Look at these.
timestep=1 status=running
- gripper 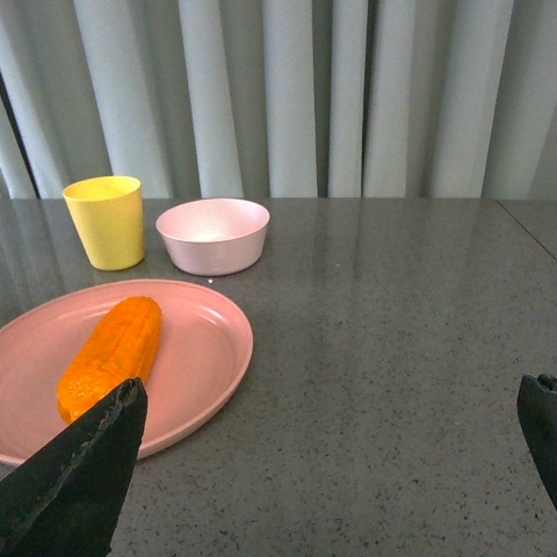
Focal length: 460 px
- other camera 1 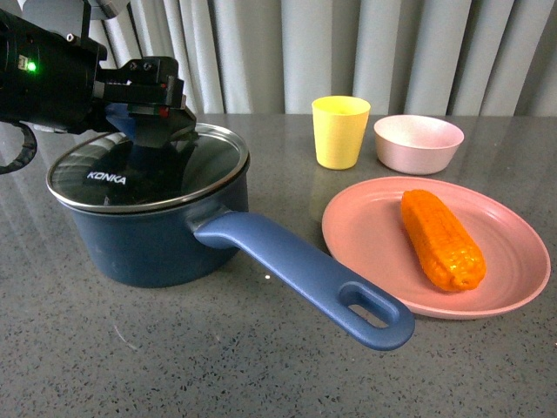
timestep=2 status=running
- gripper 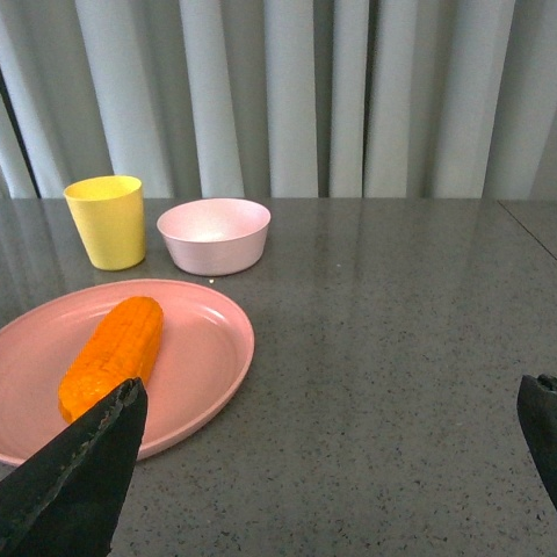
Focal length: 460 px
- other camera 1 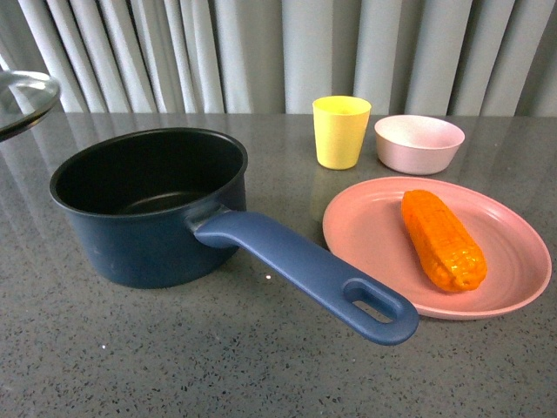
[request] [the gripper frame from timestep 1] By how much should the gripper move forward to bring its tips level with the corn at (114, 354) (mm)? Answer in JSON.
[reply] {"answer_mm": 156}
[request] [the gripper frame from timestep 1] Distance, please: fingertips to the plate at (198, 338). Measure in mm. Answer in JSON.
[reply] {"answer_mm": 289}
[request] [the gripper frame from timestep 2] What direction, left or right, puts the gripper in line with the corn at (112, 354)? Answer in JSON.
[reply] {"answer": "left"}
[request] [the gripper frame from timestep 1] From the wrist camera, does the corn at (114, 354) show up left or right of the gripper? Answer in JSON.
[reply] {"answer": "left"}
